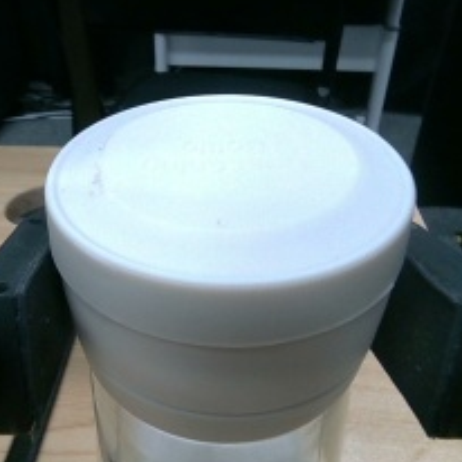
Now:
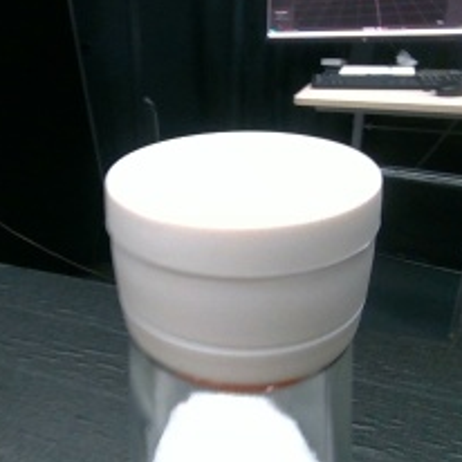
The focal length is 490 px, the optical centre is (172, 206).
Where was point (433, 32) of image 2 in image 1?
out of view
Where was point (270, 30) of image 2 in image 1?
out of view
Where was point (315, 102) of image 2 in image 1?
out of view
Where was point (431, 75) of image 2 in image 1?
out of view
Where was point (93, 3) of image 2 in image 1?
out of view
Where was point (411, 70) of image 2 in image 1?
out of view
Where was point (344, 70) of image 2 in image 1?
out of view
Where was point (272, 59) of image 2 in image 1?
out of view
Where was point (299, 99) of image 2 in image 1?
out of view
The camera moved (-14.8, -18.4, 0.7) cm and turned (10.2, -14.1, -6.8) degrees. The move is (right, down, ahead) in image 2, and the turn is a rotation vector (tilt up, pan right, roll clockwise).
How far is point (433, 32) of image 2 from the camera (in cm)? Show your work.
In image 1: out of view, so can't triangulate
Depth ≈ 161.9 cm
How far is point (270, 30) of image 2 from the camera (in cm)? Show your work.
In image 1: out of view, so can't triangulate
Depth ≈ 180.7 cm
